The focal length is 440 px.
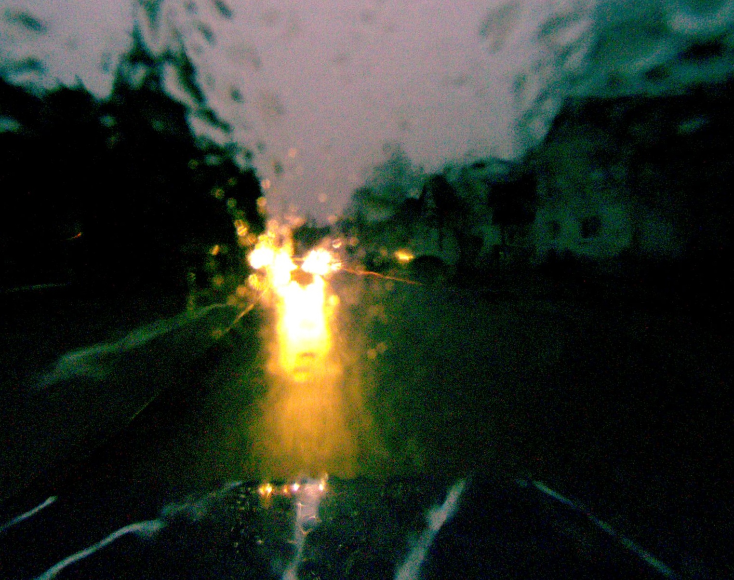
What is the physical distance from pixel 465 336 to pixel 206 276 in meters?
11.4

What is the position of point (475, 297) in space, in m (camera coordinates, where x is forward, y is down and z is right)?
(17.44, 0.27, 4.03)

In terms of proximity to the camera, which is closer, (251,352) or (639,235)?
(251,352)

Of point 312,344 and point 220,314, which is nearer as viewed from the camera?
point 312,344

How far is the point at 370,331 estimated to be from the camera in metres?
9.81

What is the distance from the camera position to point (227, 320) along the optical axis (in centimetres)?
1049

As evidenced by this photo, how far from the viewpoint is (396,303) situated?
1543 centimetres

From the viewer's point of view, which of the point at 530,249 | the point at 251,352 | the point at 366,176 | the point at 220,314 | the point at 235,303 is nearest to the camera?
the point at 251,352

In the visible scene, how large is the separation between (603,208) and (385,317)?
16.9 meters

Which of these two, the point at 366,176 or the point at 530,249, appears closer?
the point at 530,249

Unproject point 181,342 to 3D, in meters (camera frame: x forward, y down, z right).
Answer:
(7.99, 0.99, -3.53)

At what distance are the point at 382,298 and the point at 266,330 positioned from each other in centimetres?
780

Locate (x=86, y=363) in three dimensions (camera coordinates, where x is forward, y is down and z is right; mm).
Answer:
(6209, 1111, -4220)

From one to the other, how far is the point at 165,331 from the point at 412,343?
497cm

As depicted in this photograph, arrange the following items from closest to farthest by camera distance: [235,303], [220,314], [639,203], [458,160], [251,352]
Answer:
[251,352]
[220,314]
[235,303]
[639,203]
[458,160]

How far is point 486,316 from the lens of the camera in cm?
1275

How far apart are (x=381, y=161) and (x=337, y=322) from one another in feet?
110

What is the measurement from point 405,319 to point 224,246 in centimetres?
1344

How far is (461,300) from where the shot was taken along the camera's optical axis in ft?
56.1

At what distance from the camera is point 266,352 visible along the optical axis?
750 cm

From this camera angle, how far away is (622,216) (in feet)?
73.1

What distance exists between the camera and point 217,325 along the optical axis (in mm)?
9816

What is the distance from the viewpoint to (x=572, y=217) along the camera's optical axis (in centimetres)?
2618
